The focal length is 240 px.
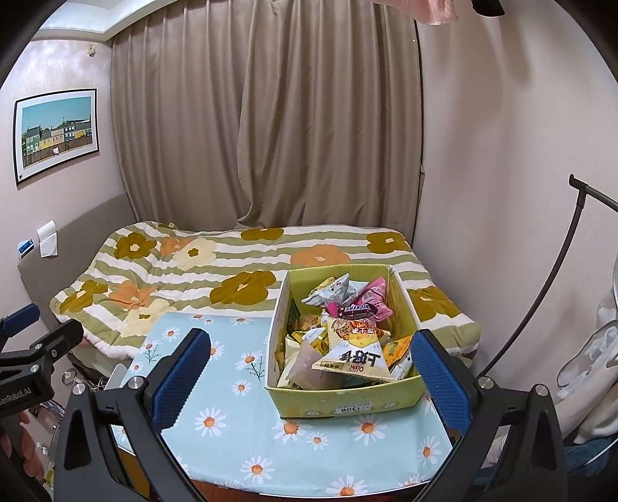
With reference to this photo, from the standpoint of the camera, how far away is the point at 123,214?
4.182 ft

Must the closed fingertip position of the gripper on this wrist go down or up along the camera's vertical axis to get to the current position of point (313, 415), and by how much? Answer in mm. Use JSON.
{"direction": "down", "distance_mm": 206}

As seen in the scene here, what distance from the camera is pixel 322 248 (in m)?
1.186

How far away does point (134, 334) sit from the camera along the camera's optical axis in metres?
0.658

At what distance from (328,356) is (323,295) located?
174 mm

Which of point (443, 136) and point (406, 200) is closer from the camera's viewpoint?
point (443, 136)

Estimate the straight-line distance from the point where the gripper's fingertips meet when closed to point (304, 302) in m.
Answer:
0.363

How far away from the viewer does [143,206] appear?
142.6 centimetres

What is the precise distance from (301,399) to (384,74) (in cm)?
156.5

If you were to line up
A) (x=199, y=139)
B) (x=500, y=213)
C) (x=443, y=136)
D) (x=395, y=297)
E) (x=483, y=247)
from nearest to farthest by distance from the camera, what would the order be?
(x=395, y=297) → (x=500, y=213) → (x=483, y=247) → (x=443, y=136) → (x=199, y=139)

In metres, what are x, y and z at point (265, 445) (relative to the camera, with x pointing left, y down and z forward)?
(0.072, 0.298, 0.298)

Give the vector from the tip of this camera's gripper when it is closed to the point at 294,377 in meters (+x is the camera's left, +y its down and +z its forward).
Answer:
(0.022, 0.128, 0.185)

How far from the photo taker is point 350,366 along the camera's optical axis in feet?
0.939

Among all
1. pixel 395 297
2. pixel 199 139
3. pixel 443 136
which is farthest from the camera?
pixel 199 139

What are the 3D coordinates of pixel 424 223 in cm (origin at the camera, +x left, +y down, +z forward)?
(-73.1, -25.8, 136.6)

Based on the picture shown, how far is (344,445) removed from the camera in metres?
0.292

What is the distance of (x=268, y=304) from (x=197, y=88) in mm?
1366

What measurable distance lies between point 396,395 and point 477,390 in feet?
0.889

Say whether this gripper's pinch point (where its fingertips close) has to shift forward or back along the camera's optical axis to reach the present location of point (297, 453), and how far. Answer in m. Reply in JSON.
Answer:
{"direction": "forward", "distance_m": 0.156}

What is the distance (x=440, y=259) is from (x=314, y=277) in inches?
37.49

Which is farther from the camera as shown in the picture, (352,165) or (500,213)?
(352,165)

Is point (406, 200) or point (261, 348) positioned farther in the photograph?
point (406, 200)

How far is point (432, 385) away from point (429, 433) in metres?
0.316

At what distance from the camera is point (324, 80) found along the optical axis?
1070 mm

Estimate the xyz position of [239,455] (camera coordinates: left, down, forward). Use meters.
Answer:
(0.114, 0.312, 0.279)

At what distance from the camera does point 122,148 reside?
3.714 feet

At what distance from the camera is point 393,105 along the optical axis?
43.56 inches
